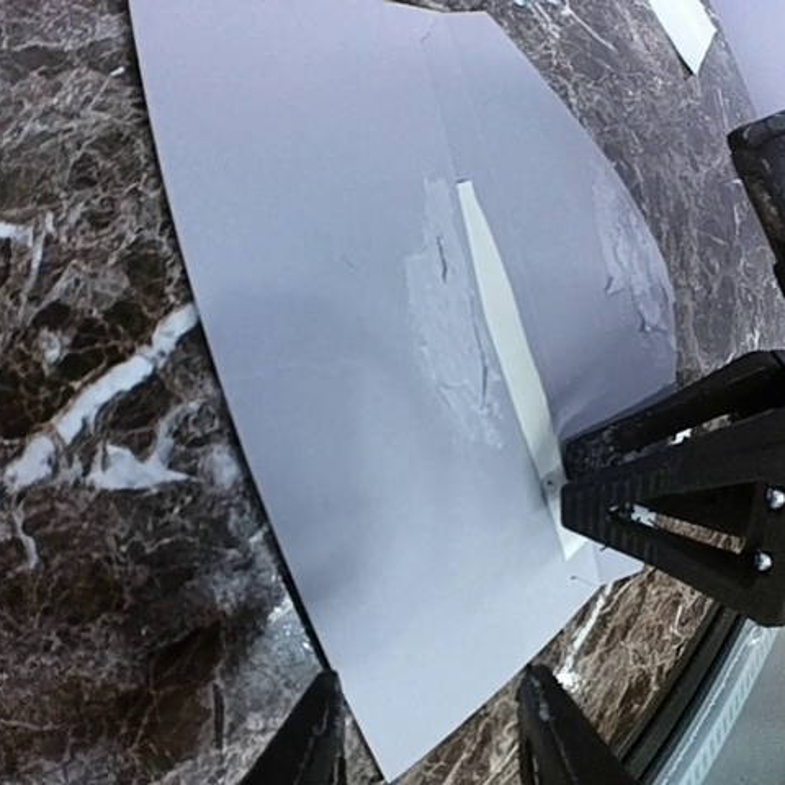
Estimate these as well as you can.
Q1. Shift the hand to face the grey paper envelope: how much over and up or down in m? Reply in plain English.
A1. To line the gripper up with the grey paper envelope, it should move 0.029 m to the left and 0.097 m up.

Q2. Determine the axial distance between the fingertips and the grey paper envelope. Use m. Reply in plain English.
A2. Counting only the direction the gripper points, the grey paper envelope is ahead of the jaw tips by 0.089 m.

